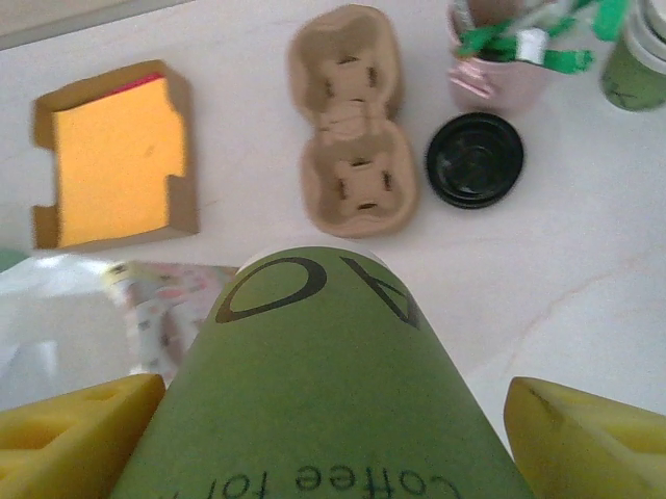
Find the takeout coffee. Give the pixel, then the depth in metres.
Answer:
[323, 352], 0.072 metres

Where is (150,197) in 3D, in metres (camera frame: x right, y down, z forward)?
(-0.227, -0.066, 0.512)

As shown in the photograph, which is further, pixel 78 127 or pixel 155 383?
pixel 78 127

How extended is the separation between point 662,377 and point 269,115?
0.483 metres

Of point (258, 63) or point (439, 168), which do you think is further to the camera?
point (258, 63)

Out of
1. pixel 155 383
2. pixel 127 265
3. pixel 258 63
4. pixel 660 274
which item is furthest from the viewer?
pixel 258 63

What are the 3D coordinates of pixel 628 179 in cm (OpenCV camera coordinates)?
(28.0, -6.6, 38.2)

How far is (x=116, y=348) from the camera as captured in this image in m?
0.315

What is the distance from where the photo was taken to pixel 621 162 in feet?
1.261

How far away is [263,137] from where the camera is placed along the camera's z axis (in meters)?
0.497

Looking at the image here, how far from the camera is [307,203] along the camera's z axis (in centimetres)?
38.6

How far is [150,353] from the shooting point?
211 millimetres

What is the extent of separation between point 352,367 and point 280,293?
0.096 feet

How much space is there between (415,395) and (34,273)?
0.271 meters

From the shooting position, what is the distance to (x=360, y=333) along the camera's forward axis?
0.077m

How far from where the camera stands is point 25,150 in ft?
2.014

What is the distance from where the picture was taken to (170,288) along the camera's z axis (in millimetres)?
248

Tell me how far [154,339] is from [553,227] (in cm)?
36.6
